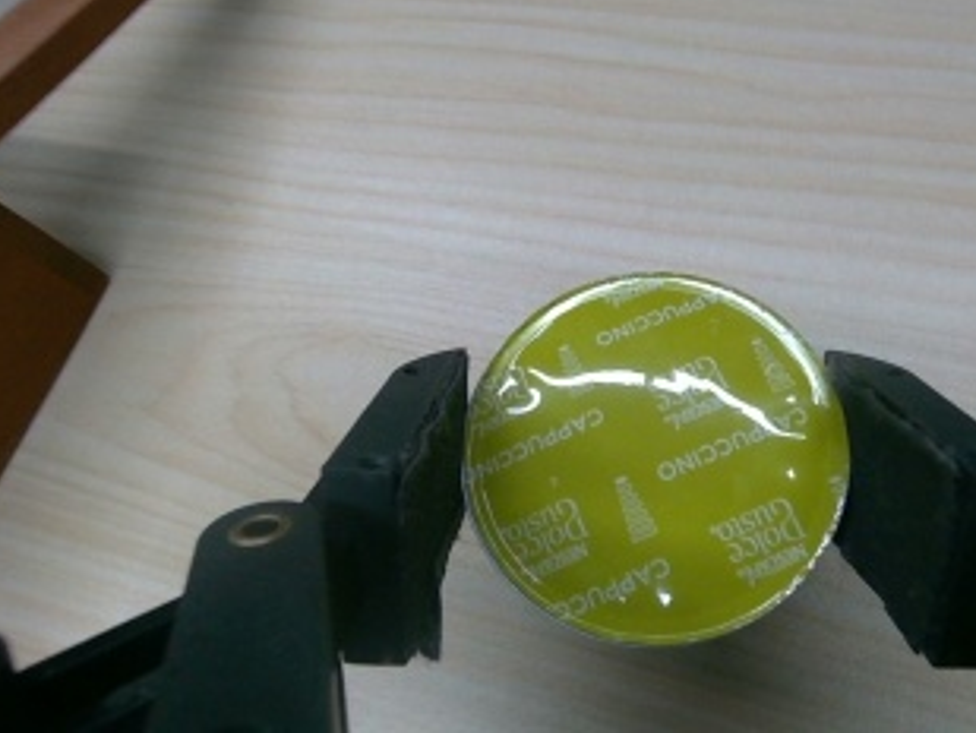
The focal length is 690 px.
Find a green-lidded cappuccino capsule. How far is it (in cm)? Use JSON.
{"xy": [655, 462], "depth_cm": 8.6}
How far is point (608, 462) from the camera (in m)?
0.086
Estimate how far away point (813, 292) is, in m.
0.154
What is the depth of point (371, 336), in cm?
16.3
